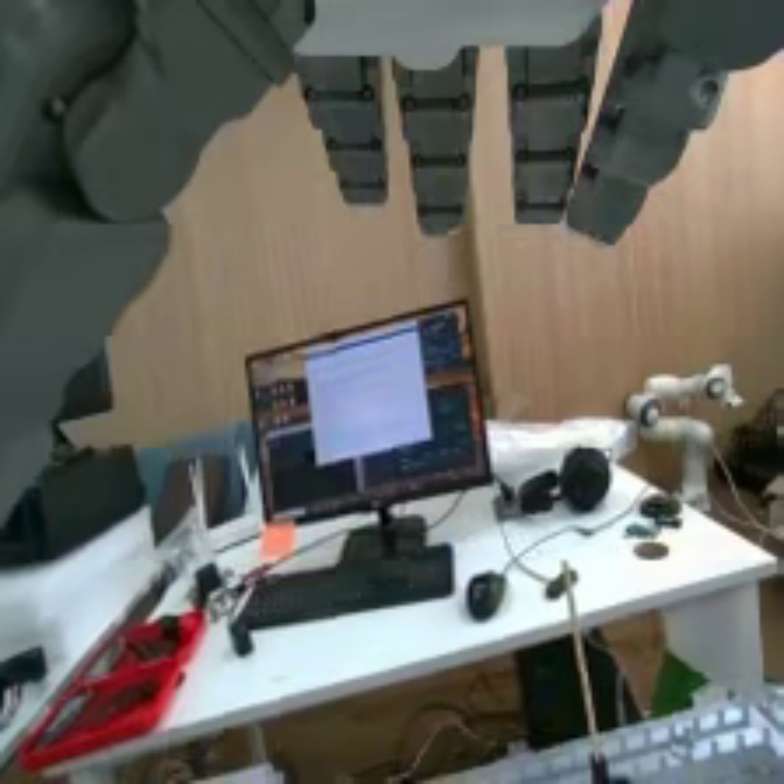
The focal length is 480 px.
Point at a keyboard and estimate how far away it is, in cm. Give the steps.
Pixel: (348, 586)
Opposite edges: (244, 606), (454, 569)
Size in pixels = sqrt((454 - 244)^2 + (606 - 569)^2) = 213 px
True size ≈ 43.7 cm
Depth = focal length * true size / size in pixels = 480 * 43.7 / 213 = 98.5 cm
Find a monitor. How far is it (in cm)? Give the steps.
Pixel: (383, 414)
Opposite edges: (257, 435), (482, 403)
Size in pixels = sqrt((482 - 257)^2 + (435 - 403)^2) = 227 px
True size ≈ 53.0 cm
Depth = focal length * true size / size in pixels = 480 * 53.0 / 227 = 112.1 cm
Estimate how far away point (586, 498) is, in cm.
104.0
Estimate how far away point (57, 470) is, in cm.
111.8
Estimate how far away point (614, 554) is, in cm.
87.8
